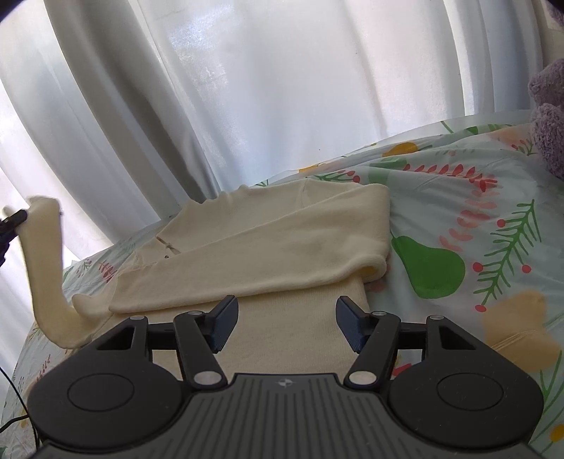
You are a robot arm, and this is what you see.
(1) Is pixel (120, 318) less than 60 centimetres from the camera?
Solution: yes
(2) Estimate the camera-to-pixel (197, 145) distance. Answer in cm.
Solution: The camera sees pixel (197, 145) at a depth of 45.6 centimetres.
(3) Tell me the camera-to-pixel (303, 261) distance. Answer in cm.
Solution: The estimated depth of pixel (303, 261) from the camera is 27.4 centimetres.
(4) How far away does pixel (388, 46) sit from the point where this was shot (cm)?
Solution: Relative to the camera, pixel (388, 46) sits at a depth of 32.3 centimetres.
